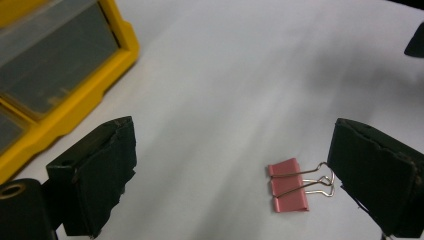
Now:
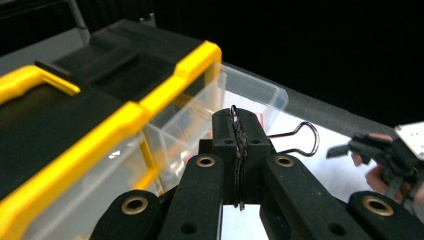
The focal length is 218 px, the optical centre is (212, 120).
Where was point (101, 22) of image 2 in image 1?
out of view
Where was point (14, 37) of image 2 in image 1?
out of view
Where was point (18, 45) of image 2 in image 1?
out of view
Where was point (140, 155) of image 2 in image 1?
out of view
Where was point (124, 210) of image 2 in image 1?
on the gripper
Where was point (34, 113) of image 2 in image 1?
out of view
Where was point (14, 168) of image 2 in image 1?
out of view
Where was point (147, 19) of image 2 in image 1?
out of view
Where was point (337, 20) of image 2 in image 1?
out of view
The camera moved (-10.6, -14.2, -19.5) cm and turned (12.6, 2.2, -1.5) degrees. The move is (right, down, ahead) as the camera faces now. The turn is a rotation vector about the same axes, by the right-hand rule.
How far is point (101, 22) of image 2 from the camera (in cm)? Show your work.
In image 1: out of view, so can't triangulate
Estimated depth ~ 163.9 cm
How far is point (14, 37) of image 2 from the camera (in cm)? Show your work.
In image 1: out of view, so can't triangulate
Estimated depth ~ 120.7 cm
